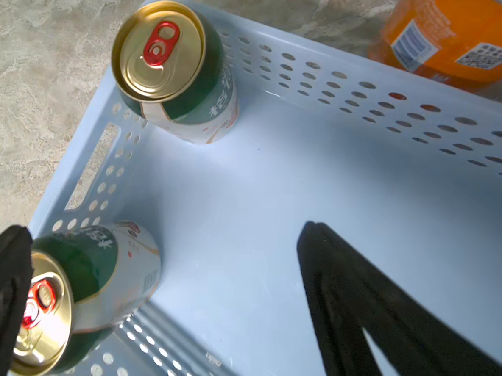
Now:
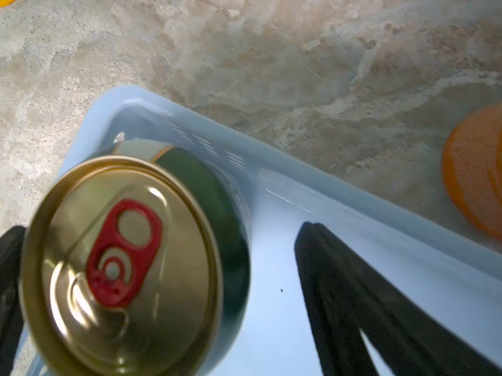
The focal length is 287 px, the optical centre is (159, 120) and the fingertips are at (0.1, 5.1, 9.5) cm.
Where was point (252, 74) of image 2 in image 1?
[246, 11]
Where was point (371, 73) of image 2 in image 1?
[328, 6]
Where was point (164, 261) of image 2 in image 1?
[181, 43]
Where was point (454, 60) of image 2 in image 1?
out of view
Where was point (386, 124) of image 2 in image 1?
[336, 39]
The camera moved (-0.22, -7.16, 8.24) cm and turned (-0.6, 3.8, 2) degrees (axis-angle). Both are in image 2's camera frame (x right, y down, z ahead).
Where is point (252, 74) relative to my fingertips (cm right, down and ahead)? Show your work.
Match in image 1: (246, 11)
Lens distortion: small, but non-square pixels can throw off triangulation
Estimated depth ≈ 18.7 cm
Right of the camera ≈ 6.1 cm
Down from the camera ≈ -2.8 cm
Offset = (right, down, depth) − fingertips = (6.1, -2.8, 18.7) − (0.1, 5.1, 9.5) = (6.0, -7.9, 9.2) cm
Between the fingers? no
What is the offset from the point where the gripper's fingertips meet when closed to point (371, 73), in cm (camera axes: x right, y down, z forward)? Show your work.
Match in image 1: (328, 6)
Lens distortion: small, but non-square pixels can throw off triangulation
Estimated depth ≈ 16.8 cm
Right of the camera ≈ 12.4 cm
Down from the camera ≈ -2.6 cm
Offset = (right, down, depth) − fingertips = (12.4, -2.6, 16.8) − (0.1, 5.1, 9.5) = (12.3, -7.7, 7.3) cm
Between the fingers? no
